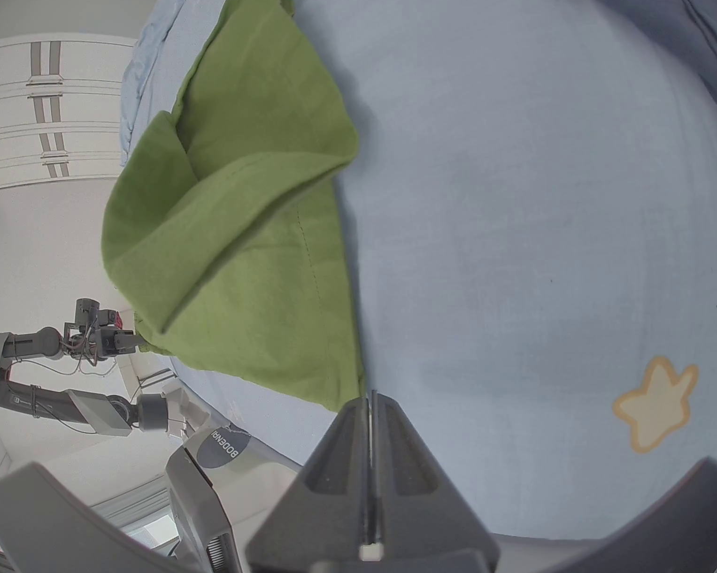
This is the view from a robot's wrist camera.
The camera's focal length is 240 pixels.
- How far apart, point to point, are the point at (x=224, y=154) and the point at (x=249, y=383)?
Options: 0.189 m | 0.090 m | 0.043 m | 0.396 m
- 0.189 m
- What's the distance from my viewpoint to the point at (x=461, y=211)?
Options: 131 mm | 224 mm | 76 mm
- 76 mm
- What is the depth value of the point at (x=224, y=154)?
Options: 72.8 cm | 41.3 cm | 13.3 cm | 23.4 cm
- 13.3 cm
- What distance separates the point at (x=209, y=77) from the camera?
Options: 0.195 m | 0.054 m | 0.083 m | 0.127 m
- 0.127 m
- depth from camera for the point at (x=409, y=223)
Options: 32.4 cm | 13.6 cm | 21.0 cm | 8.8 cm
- 8.8 cm
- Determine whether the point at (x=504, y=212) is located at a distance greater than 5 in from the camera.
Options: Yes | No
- No
